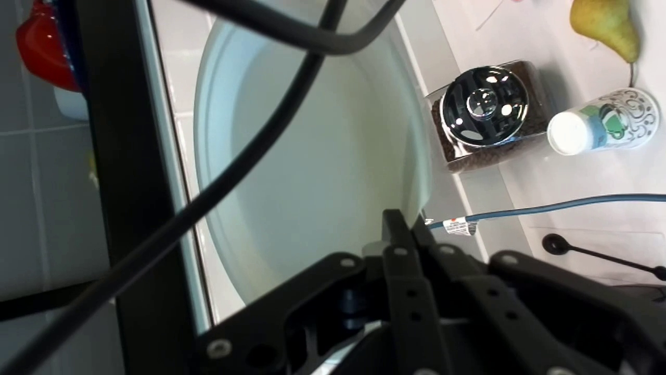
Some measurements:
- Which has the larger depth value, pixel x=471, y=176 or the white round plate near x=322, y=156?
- Pixel x=471, y=176
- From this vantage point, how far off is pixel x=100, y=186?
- Roughly 29.6 cm
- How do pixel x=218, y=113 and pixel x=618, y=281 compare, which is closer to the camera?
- Pixel x=218, y=113
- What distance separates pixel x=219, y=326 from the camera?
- Roughly 9.3 cm
